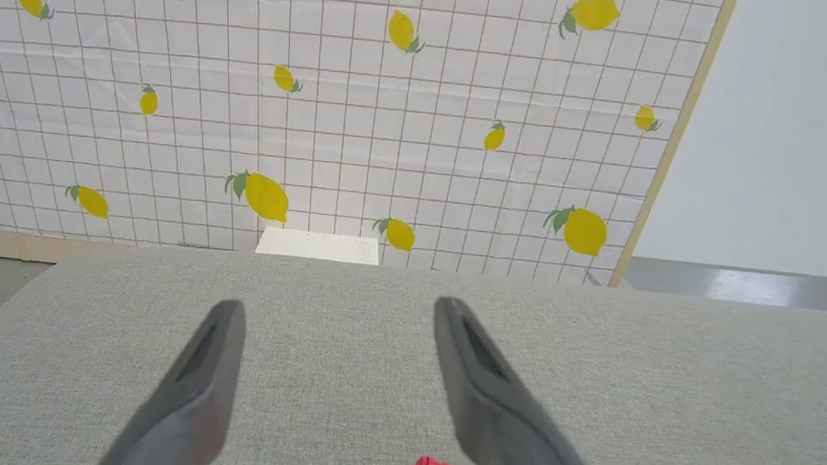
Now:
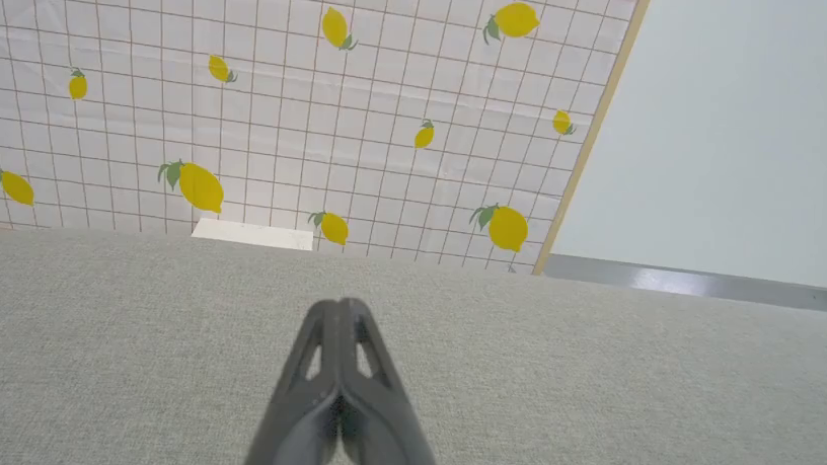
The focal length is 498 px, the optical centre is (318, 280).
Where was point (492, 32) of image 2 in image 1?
[568, 27]
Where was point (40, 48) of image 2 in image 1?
[112, 66]
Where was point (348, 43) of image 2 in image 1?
[415, 45]
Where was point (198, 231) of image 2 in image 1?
[265, 241]
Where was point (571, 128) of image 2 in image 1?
[655, 123]
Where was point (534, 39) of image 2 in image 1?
[614, 31]
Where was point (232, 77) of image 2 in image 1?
[297, 86]
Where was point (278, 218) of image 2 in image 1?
[342, 225]
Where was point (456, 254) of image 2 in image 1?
[529, 260]
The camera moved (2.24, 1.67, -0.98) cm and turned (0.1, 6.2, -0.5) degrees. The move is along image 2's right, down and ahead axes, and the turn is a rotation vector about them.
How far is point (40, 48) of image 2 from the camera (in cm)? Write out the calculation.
Match in image 1: (112, 66)
Lens distortion: small
Without the rotation = (112, 66) rotated by (-0.1, -6.2, 0.5) degrees = (48, 54)
Disparity in x = 48 - 40 = 8 px, too small to triangulate
Estimated depth ≈ 80.1 cm
